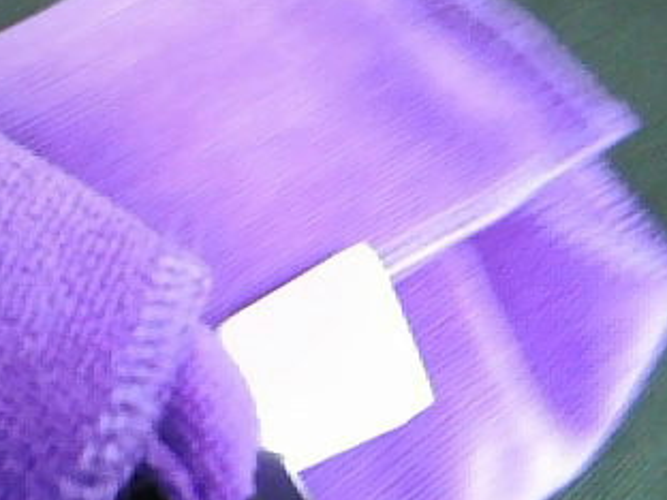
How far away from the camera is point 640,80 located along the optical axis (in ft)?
0.771

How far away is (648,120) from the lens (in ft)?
0.764

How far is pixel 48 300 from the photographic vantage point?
99 mm

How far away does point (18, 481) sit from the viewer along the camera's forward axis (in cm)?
9.2

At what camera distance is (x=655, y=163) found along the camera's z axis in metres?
0.230

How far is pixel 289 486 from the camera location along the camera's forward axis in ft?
0.348

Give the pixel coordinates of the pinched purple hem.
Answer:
(210, 430)

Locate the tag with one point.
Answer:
[328,351]

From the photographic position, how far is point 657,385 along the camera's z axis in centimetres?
21.7

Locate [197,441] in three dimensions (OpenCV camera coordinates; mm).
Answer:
(-12, 18, 96)

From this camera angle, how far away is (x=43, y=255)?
102 mm

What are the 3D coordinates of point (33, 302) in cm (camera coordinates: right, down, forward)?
(-2.9, 0.5, 9.8)
